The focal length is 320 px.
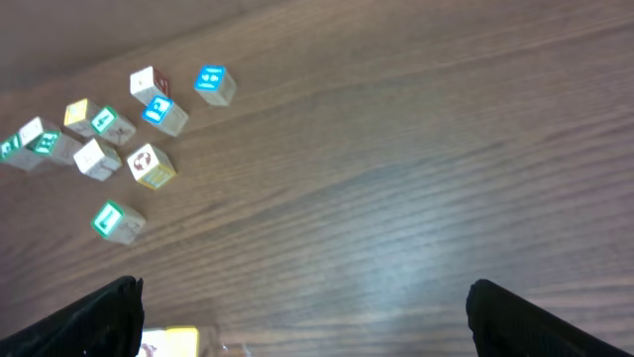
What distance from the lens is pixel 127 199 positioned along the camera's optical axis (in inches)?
13.89

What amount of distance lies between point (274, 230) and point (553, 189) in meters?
0.231

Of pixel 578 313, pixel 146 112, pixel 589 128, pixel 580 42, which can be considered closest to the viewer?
pixel 578 313

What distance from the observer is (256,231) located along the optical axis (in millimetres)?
300

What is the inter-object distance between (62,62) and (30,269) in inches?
11.67

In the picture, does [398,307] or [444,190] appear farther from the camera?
[444,190]

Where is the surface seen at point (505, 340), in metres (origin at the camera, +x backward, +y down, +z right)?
(-0.081, 0.042, 0.049)

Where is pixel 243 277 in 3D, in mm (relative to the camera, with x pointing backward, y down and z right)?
(-287, 89, -63)

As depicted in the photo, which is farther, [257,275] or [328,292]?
[257,275]

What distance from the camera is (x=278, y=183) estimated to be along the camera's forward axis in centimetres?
31.3

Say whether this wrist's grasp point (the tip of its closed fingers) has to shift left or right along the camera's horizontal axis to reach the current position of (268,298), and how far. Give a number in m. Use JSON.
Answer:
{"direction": "left", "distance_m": 0.038}

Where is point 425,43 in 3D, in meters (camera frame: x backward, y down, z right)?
(-0.329, -0.138, 0.115)

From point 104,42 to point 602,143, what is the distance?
572 mm

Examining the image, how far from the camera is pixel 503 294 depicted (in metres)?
0.083

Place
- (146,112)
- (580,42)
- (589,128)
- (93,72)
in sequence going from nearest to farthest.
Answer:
(589,128) → (580,42) → (146,112) → (93,72)

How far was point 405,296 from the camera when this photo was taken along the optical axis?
0.249m

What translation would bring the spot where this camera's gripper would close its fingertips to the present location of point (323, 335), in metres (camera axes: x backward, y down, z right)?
(-0.158, 0.090, 0.008)

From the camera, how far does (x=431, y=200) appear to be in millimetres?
270

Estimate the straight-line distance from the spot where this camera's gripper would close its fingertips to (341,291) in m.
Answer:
0.178

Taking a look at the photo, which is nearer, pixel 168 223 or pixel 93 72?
pixel 168 223

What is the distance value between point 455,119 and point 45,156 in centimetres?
45.6

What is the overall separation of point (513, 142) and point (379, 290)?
0.168 m

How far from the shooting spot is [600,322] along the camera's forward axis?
0.213m

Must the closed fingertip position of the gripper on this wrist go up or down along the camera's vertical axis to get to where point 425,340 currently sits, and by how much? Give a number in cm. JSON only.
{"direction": "down", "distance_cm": 8.5}

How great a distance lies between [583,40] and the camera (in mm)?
288

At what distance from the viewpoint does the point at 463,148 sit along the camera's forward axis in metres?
0.280

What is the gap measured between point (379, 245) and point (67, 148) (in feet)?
1.249
